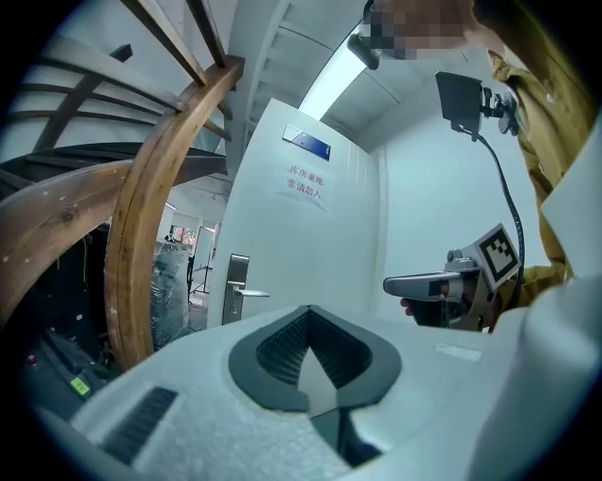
Question: Taking depth into account, what's the distance between pixel (284,113) and pixel (349,178), in cm? Don't use digits.
Answer: fifty-three centimetres

Question: distance pixel (252,297) and pixel (247,180)
Use cm. Don't use digits.
Answer: forty-seven centimetres

Question: distance camera pixel (284,113)
Use cm. Don't use digits.
Answer: sixty-three centimetres

Question: I need the actual distance from pixel (288,168) to pixel (241,230), not the on-screen one. Use cm. Don't use digits.
Answer: thirty-six centimetres

Question: Depth comparison between pixel (349,178) and pixel (252,297): which is farther?
Answer: pixel (349,178)

Question: At what distance from the camera does pixel (241,230) appear, in cm? Don't use digits.
Answer: fifty-two centimetres

Question: How far does pixel (288,168) lie from the point of view of this shot, in cm? Don't use digits.
Answer: sixty-two centimetres

